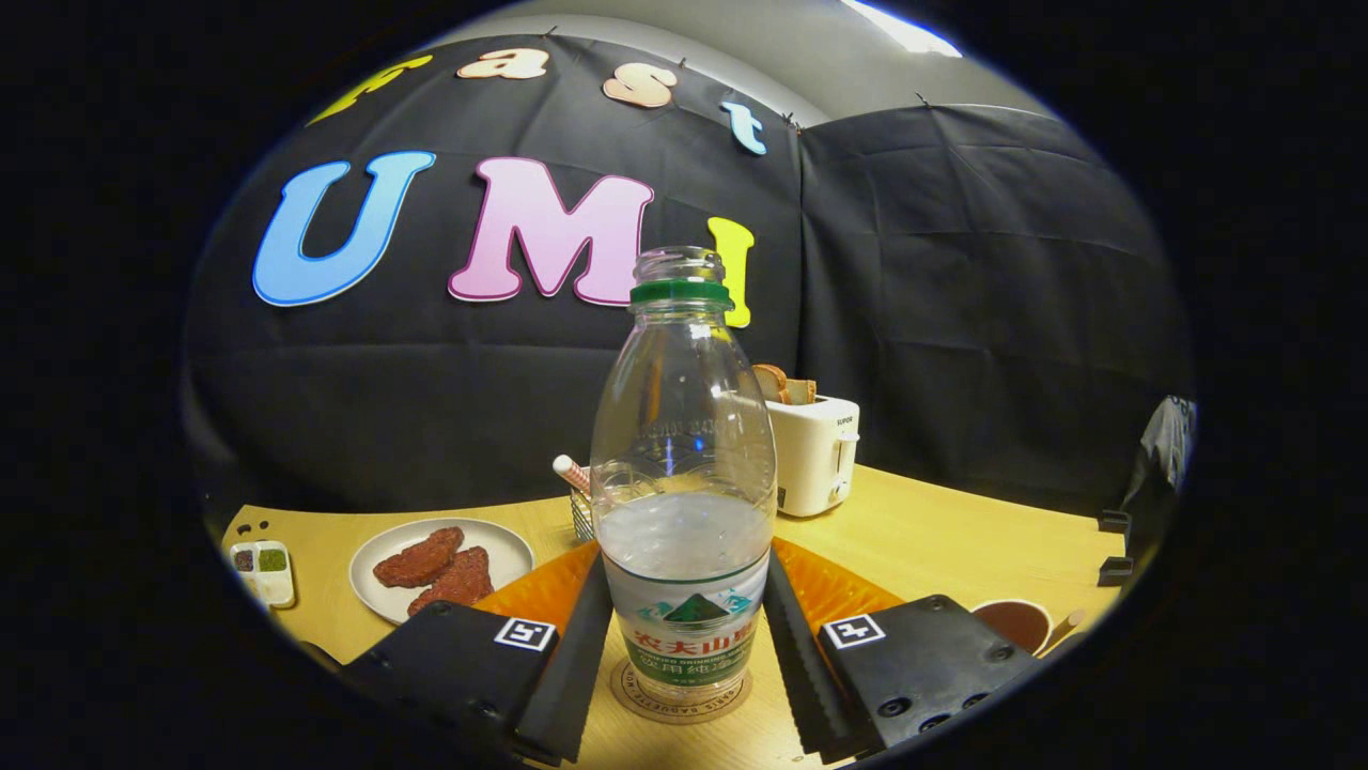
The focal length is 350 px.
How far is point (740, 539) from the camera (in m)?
0.093
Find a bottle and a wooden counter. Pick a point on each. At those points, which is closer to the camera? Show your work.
Bottle: pixel (684, 503), depth ≈ 9.1 cm
Wooden counter: pixel (962, 535), depth ≈ 32.8 cm
Depths: 9.1 < 32.8
Answer: bottle
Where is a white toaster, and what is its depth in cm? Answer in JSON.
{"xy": [814, 455], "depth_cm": 40.0}
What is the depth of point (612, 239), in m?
0.534
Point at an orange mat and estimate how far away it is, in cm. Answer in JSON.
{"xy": [844, 588], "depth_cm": 8.9}
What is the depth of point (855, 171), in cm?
83.5
